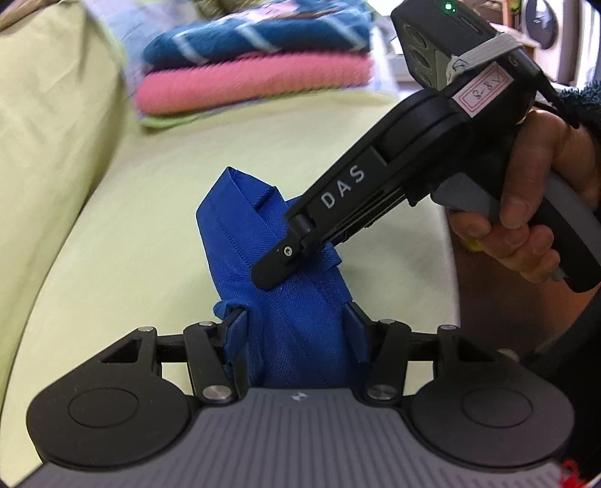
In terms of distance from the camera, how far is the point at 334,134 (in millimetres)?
421

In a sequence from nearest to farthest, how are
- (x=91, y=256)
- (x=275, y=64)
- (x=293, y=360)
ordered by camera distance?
(x=293, y=360), (x=91, y=256), (x=275, y=64)

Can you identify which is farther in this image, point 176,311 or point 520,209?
point 176,311

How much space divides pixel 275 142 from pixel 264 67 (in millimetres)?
232

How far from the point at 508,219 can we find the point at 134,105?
0.83 metres

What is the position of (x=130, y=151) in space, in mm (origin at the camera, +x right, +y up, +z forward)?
(-462, 260, 615)

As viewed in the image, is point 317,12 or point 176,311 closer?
point 176,311

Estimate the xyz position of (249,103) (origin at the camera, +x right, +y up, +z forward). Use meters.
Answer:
(-0.124, 0.335, 0.582)

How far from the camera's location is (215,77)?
21.19 inches

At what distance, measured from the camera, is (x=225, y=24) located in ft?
1.68

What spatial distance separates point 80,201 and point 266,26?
0.56 m

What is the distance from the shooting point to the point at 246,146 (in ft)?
1.49

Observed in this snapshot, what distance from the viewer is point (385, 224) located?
290 millimetres

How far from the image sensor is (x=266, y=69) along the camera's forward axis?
0.52 metres

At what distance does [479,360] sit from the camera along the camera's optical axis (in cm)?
7.3

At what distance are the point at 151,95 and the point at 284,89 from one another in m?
0.35

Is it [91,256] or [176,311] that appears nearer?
[176,311]

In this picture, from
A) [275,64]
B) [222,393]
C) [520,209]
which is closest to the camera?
[222,393]

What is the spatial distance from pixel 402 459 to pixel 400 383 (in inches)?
1.03

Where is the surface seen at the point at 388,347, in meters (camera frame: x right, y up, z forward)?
(0.027, -0.031, 0.083)

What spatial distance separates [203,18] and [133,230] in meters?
0.92

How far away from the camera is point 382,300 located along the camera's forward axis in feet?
0.78

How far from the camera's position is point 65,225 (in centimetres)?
43.8
